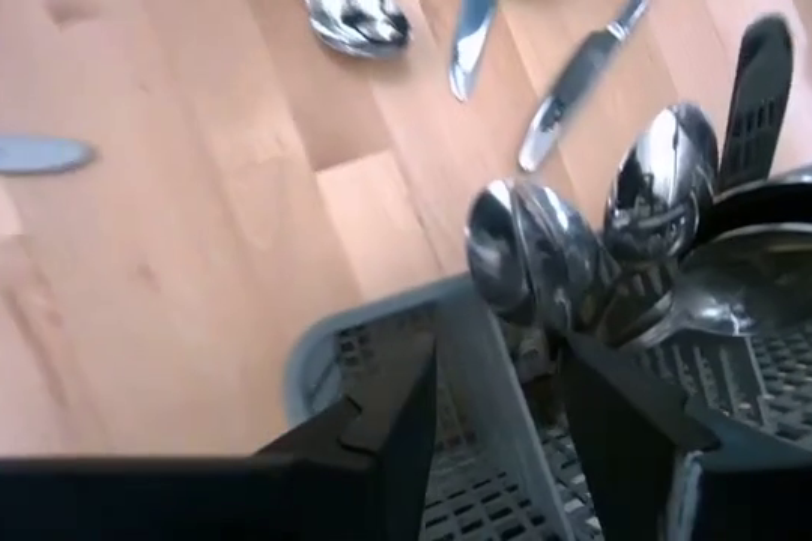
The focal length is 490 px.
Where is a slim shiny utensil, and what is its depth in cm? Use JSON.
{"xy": [15, 155], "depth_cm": 23.9}
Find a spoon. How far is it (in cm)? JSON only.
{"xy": [363, 27], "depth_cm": 25.6}
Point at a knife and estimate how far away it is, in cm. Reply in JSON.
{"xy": [576, 80], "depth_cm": 29.9}
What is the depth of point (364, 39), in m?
0.257
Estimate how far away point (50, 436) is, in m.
0.234
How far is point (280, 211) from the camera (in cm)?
26.2
